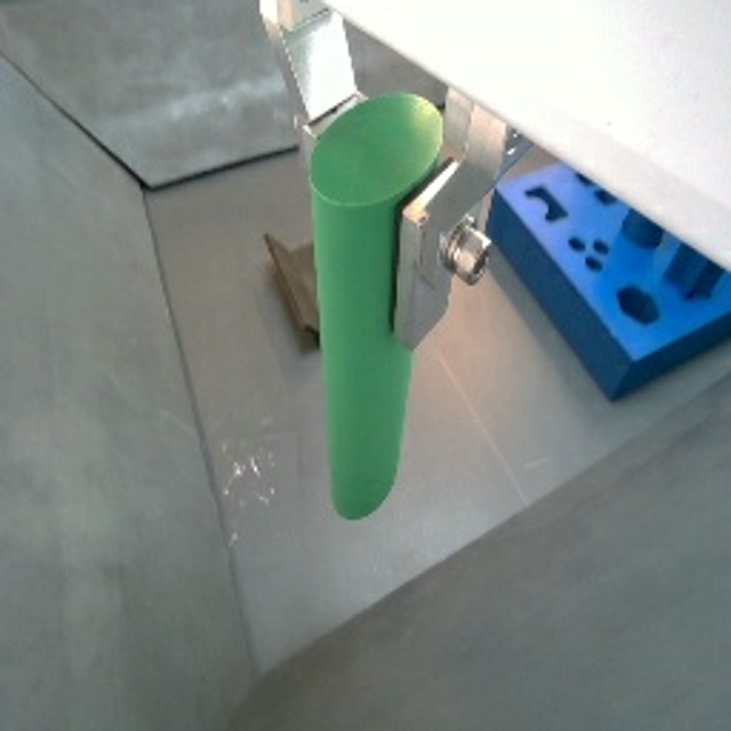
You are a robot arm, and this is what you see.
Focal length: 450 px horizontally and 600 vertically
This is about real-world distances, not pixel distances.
Between the spot at pixel (441, 641) and the spot at pixel (204, 184), the distance is fifty-four centimetres.
A string stretched from the spot at pixel (466, 384) to the spot at pixel (109, 147) would measure fifty-one centimetres.
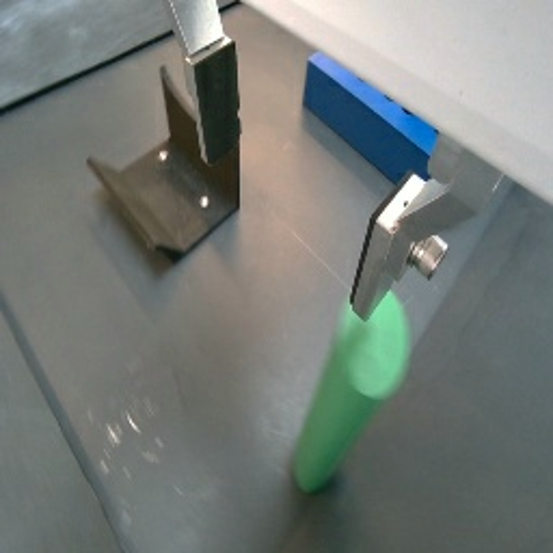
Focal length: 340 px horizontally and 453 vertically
Between the spot at pixel (530, 301) and the spot at pixel (260, 413), the distance is twenty-three centimetres.
A string stretched from the spot at pixel (441, 392) to the spot at pixel (191, 469) would measure nineteen centimetres.
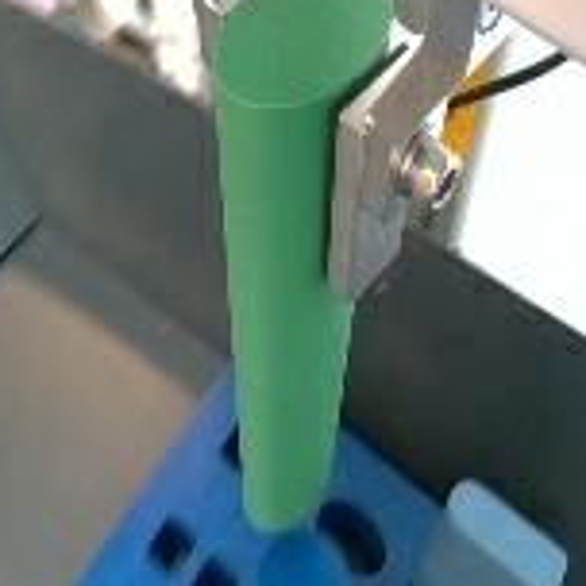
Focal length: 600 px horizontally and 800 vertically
Between the spot at pixel (372, 348) and the spot at pixel (333, 129), the distance is thirty centimetres.
A string stretched from the spot at pixel (310, 414) to the spot at pixel (237, 21) would measure nine centimetres.
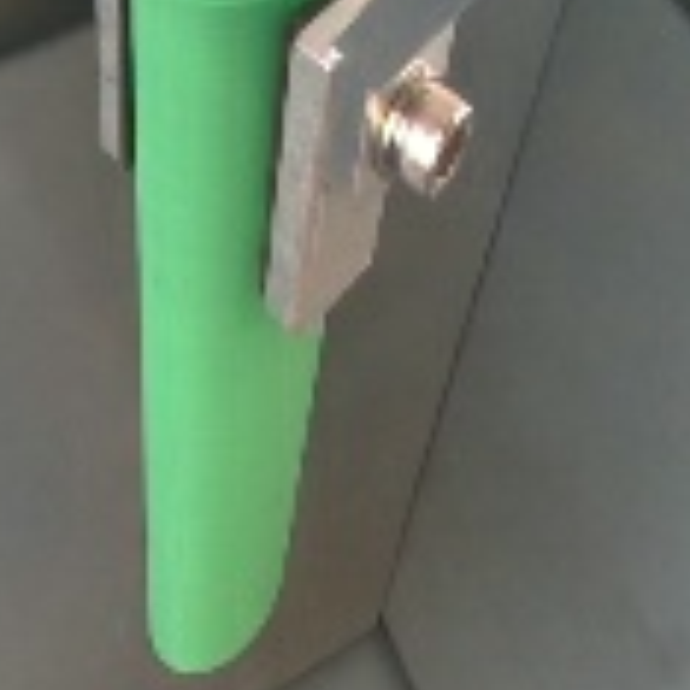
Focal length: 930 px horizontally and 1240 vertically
Between the spot at pixel (2, 327) and the spot at pixel (580, 386), the distance is twenty-one centimetres.
A string stretched from the spot at pixel (687, 669) to the spot at pixel (645, 350) would measure eight centimetres.
